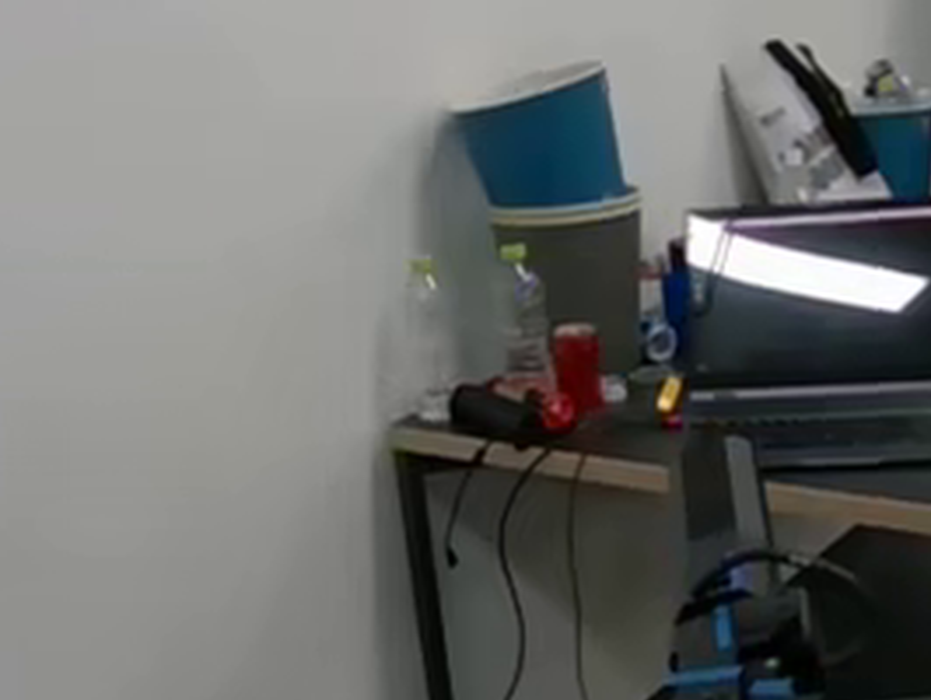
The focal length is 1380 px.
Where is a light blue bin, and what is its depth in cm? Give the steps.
Position in the image: (547, 134)
Edges: (470, 154), (615, 129)
Size in the image = sqrt((615 - 470)**2 + (154 - 129)**2) = 147 px
Physical size ~ 18.6 cm
Depth = focal length * physical size / size in the image = 1380 * 18.6 / 147 = 174.6 cm
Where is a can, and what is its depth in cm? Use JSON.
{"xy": [579, 362], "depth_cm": 165.3}
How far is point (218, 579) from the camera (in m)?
1.53
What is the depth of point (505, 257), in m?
1.75
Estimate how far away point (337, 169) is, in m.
1.60
